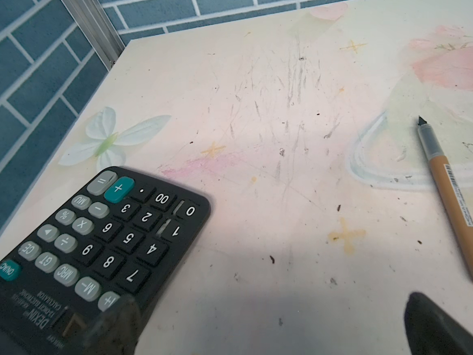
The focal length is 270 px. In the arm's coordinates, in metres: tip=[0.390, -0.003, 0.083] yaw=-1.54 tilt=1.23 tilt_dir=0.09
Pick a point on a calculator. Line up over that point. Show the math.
Calculator: at (91, 244)
Where the gripper would land: (288, 350)
Offset right in the picture: about -0.135 m
Offset up in the picture: about 0.060 m
Picture right, in the arm's axes = (cos(yaw), sin(yaw)) = (cos(-1.54), sin(-1.54)) = (0.031, -1.000)
Picture up, in the arm's axes = (-sin(yaw), cos(yaw)) = (1.000, 0.031)
Move = offset right * picture right + offset up * picture up = -0.135 * (0.031, -1.000) + 0.060 * (1.000, 0.031) = (0.056, 0.137) m
Target = tip + move = (0.390, -0.003) + (0.056, 0.137) = (0.446, 0.134) m
Distance to move = sqrt(0.056^2 + 0.137^2) = 0.148 m
Lined up to begin with (within 0.02 m)? 0.148 >= 0.02, so no
